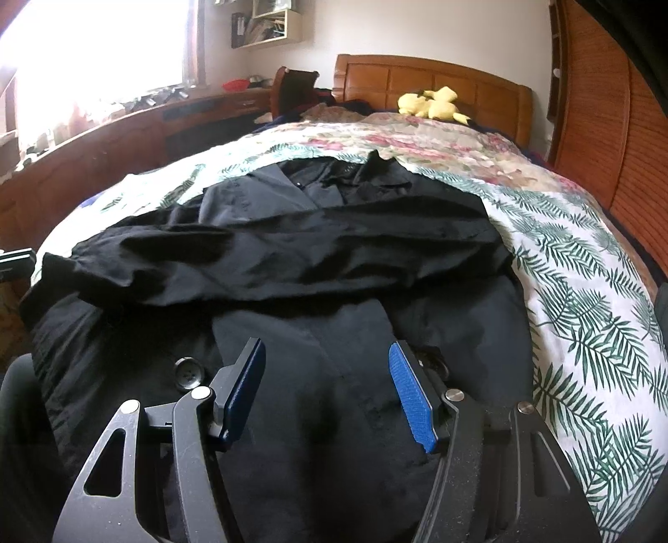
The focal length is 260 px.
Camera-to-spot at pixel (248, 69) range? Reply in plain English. 164.9 centimetres or so.
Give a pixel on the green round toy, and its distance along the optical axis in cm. I can't find the green round toy in this picture.
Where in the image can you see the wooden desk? (125, 138)
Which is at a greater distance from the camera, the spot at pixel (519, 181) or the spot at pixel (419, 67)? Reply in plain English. My answer is the spot at pixel (419, 67).
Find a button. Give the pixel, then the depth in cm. (189, 373), 13.7 centimetres
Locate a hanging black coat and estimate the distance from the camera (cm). I can't find the hanging black coat in this picture.
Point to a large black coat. (334, 251)
